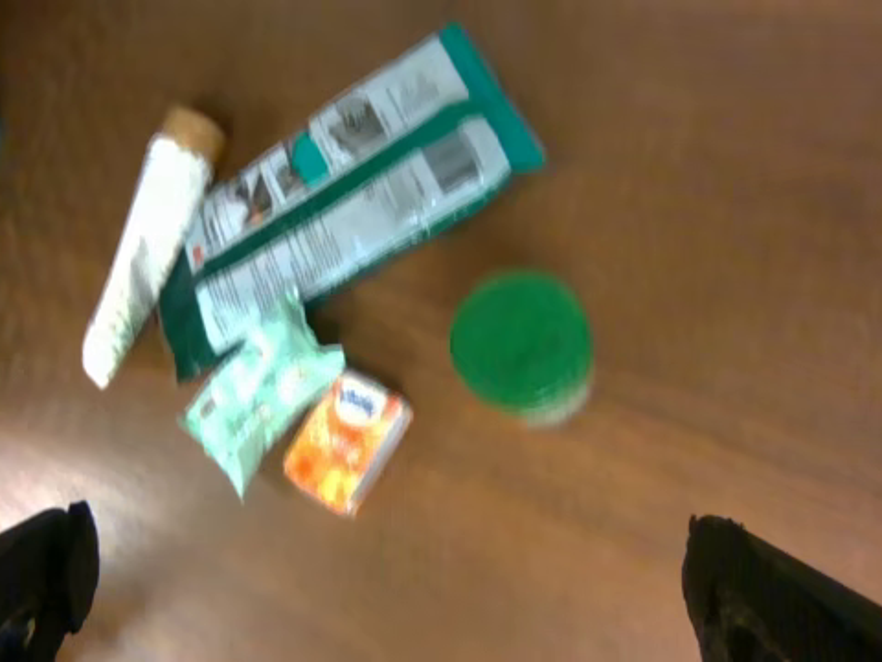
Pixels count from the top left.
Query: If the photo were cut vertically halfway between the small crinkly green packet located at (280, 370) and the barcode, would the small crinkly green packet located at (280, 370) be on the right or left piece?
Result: left
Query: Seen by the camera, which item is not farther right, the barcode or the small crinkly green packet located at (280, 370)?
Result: the small crinkly green packet
